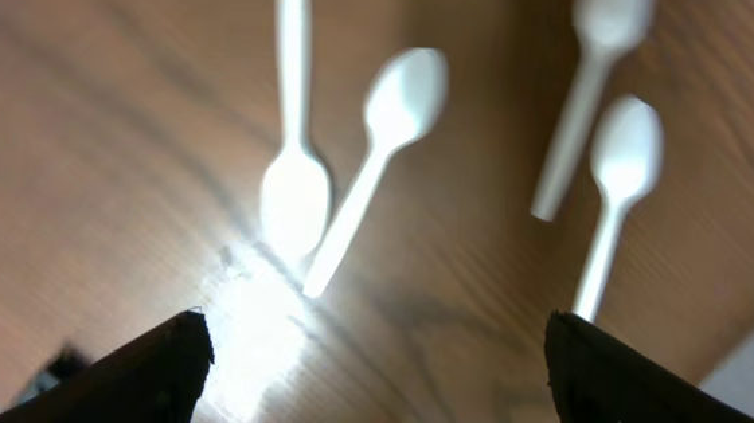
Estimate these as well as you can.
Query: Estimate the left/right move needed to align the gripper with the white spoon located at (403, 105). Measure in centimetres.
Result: right 1.9 centimetres
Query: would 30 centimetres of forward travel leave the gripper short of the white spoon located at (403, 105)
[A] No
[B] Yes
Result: A
